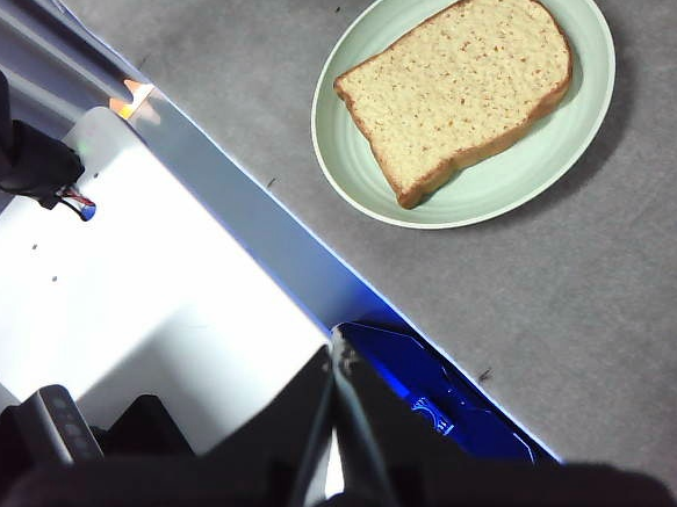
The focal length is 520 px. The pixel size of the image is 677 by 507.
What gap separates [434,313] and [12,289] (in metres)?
0.41

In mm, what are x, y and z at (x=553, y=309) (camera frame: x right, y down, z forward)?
(126, 33, 308)

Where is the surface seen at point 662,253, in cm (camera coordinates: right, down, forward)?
(18.0, 0.0, 29.3)

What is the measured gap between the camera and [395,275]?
354mm

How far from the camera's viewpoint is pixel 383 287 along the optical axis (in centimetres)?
35.5

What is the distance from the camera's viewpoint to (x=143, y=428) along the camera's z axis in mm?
395

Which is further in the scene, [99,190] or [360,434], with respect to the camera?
[99,190]

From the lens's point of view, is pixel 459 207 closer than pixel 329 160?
Yes

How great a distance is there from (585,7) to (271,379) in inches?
12.54

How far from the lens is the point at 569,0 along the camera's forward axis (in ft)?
1.11

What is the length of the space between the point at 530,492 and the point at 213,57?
49.6 cm

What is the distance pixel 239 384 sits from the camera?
378 mm

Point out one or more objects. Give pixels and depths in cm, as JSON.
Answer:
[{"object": "plate", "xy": [502, 176], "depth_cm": 33.9}]

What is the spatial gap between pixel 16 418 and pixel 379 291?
0.24m

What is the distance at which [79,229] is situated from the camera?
1.602 ft

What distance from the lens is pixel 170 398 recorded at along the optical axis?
0.40 meters

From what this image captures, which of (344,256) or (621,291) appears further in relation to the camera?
(344,256)

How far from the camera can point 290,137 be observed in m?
0.42
